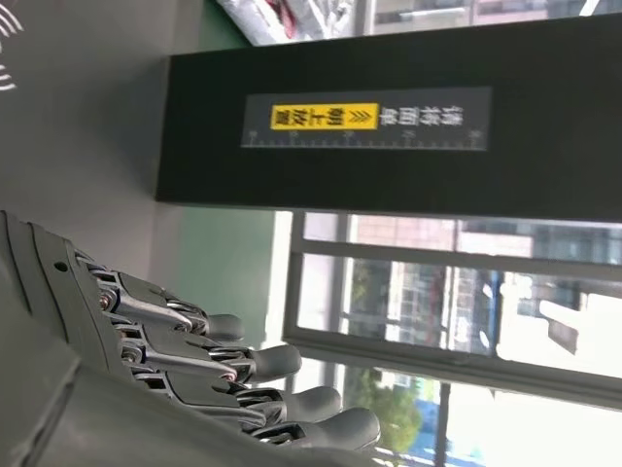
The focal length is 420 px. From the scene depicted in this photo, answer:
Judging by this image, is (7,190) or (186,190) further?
(186,190)

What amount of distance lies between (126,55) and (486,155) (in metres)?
0.312

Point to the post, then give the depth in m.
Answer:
(423, 126), 0.330 m

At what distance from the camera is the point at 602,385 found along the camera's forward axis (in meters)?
1.733

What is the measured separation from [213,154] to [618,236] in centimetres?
196.4

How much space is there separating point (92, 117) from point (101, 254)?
0.371ft

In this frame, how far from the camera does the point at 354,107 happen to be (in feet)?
1.145

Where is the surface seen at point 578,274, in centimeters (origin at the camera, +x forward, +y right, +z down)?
(183.0, 114.3, 17.7)

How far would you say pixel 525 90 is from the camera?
0.308 m

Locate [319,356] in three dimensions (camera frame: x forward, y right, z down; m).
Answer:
(2.217, 0.042, 0.651)

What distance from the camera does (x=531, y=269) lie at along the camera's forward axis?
6.238 ft

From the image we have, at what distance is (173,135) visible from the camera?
1.324 feet

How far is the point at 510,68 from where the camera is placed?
313 mm

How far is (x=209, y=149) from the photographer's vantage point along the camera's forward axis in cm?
39.0

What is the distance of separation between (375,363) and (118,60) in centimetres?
197.9

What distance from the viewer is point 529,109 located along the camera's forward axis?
30.7cm

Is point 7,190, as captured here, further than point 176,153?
No
